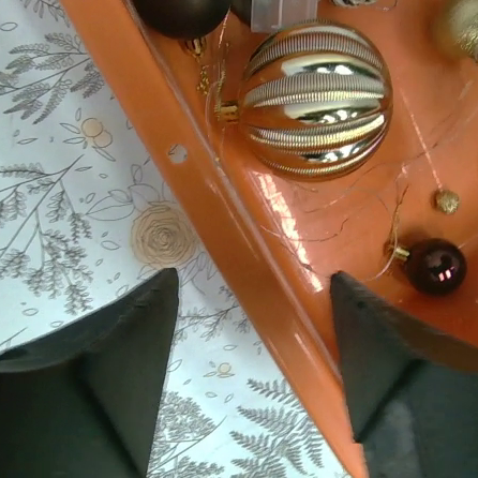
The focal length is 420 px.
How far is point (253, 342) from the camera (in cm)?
26.8
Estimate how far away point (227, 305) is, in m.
0.260
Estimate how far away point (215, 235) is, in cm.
14.2
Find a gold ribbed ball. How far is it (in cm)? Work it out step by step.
Location: (312, 108)
Opposite edges: (275, 170), (355, 30)
Apparent span = sqrt((355 - 275)^2 + (170 - 30)^2) = 161 px
Actual span ≈ 6.9 cm
Distance = focal length * actual span / apparent span = 420 * 6.9 / 161 = 18.0 cm
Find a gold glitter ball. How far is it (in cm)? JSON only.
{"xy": [447, 202], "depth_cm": 27.7}
